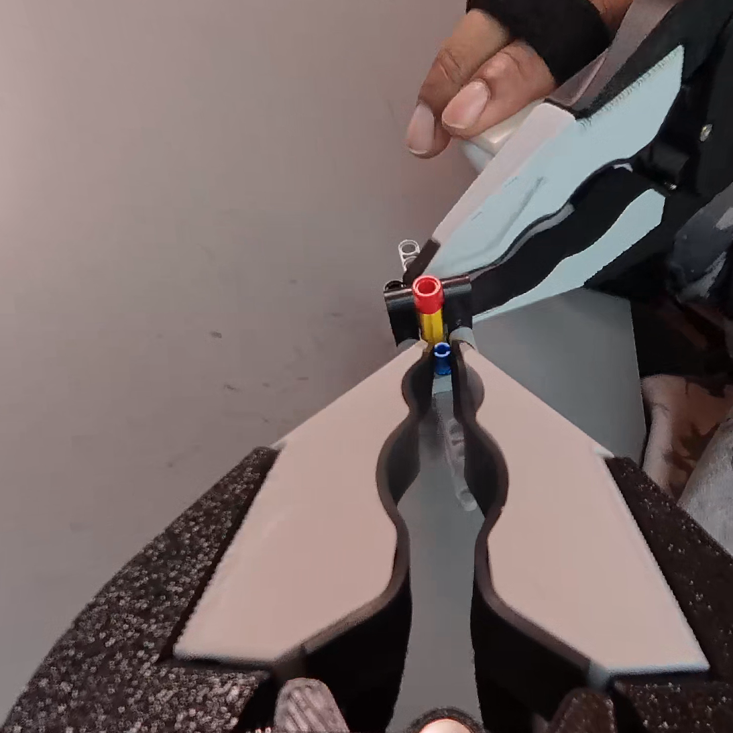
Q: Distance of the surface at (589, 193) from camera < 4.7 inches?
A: no
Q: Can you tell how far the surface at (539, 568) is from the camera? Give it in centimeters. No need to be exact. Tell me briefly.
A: The surface at (539, 568) has a depth from the camera of 7 centimeters.
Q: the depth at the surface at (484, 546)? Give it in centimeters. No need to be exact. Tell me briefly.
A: The range from the camera to the surface at (484, 546) is 7 centimeters.
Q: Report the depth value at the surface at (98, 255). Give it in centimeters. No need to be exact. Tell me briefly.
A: The surface at (98, 255) has a depth from the camera of 20 centimeters.
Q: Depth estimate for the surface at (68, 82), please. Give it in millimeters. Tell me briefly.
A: Seen from the camera, the surface at (68, 82) lies at a depth of 229 millimeters.
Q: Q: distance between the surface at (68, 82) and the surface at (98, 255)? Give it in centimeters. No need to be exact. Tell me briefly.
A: Going straight from the surface at (68, 82) to the surface at (98, 255) covers 8 centimeters.
